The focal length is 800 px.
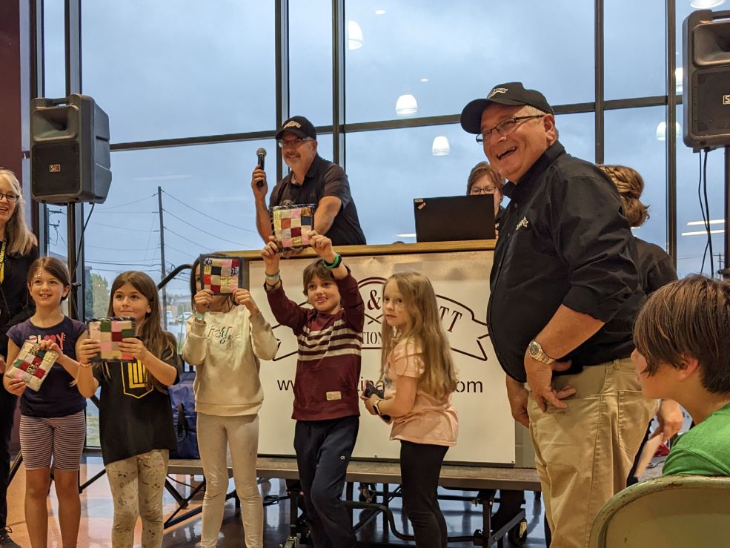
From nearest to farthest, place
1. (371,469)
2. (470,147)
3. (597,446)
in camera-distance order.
1. (597,446)
2. (371,469)
3. (470,147)

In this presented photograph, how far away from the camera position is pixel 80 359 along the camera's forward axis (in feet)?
9.69

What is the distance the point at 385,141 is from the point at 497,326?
4401 mm

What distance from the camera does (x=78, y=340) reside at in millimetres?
3002

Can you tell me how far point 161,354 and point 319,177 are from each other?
136 centimetres

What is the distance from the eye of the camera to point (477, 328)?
3.72m

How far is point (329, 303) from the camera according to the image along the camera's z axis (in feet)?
10.3

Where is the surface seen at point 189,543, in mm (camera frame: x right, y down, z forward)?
(-880, 1351, 3868)

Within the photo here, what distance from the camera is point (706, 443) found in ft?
4.34

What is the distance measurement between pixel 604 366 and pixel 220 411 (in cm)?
161

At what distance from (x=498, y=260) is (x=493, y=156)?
300mm

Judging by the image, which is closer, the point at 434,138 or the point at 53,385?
the point at 53,385

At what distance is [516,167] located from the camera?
2306mm

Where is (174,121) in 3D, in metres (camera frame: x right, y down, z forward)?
(-1.66, -1.32, 6.89)

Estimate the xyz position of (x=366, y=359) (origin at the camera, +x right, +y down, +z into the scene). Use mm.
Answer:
(5, 411, 3827)

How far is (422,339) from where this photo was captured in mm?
3036

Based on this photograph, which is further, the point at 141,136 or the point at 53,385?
the point at 141,136

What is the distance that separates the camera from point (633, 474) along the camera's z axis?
2.76m

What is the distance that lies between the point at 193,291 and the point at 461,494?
2.93 meters

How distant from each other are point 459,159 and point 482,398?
122 inches

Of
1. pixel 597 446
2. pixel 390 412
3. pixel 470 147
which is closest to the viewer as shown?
pixel 597 446

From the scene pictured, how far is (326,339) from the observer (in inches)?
125
